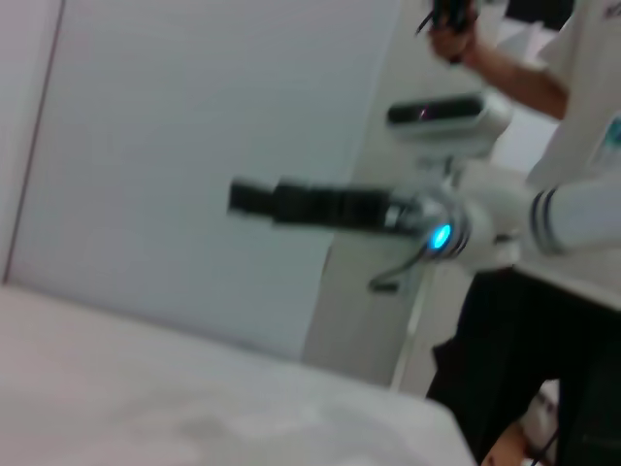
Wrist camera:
the point at (434, 331) depth estimate - 192.4 centimetres.
measured depth of the point at (427, 347) - 192.9 centimetres.
farther from viewpoint the point at (165, 334) vs the point at (86, 451) - The point at (165, 334).
depth at the point at (187, 270) - 77.1 centimetres.
